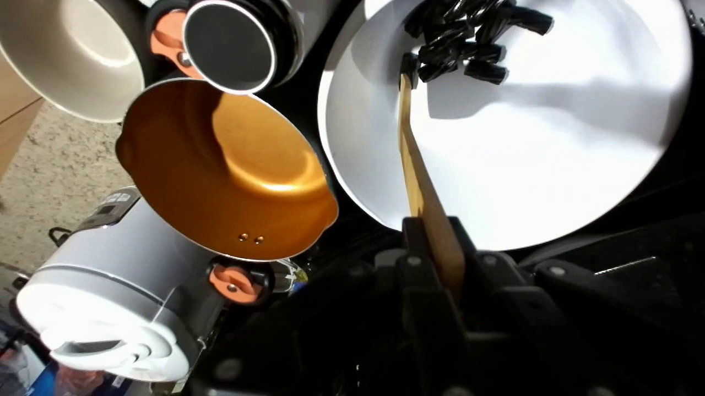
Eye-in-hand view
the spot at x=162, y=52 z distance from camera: 301mm.
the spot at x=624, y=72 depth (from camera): 314mm.
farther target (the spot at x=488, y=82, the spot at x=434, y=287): The spot at x=488, y=82.
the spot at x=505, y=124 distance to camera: 436mm.
